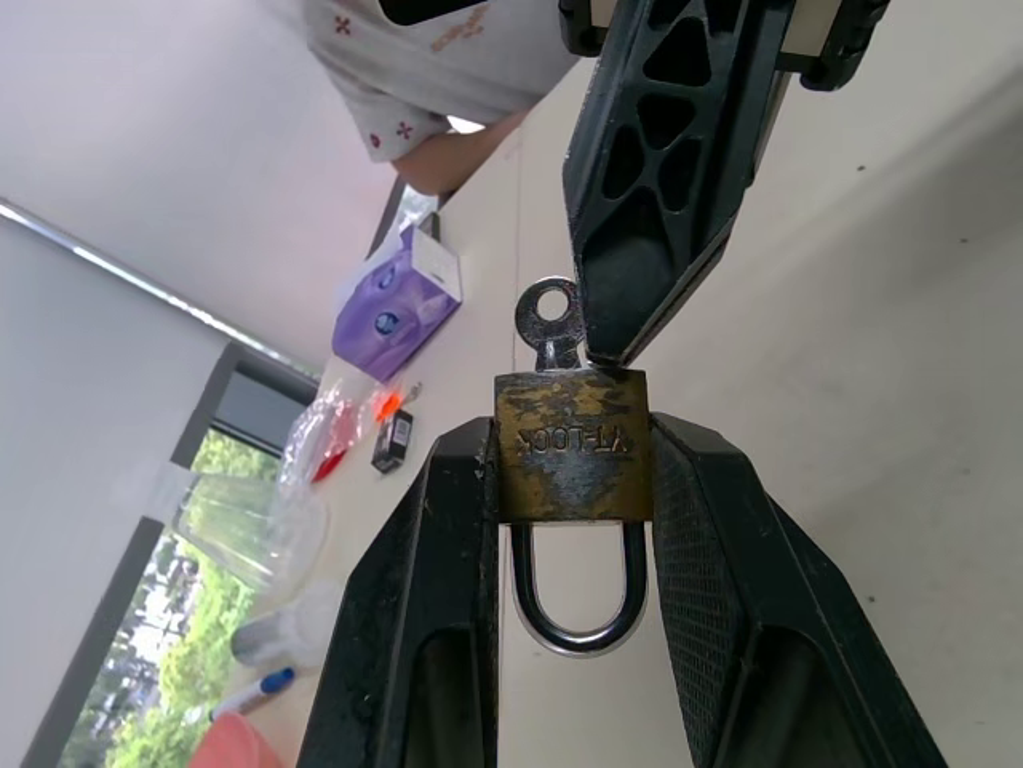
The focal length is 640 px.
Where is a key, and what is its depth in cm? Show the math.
Location: (553, 319)
Edges: (515, 327), (582, 320)
Apparent size = √((582 − 515)² + (327 − 320)²) = 67 px
True size ≈ 1.1 cm
Distance = focal length × true size / apparent size = 640 × 1.1 / 67 = 10.5 cm
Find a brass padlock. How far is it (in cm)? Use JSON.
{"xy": [571, 448], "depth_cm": 9.4}
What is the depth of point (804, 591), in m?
0.061
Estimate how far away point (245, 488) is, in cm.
54.1
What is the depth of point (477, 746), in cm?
6.4
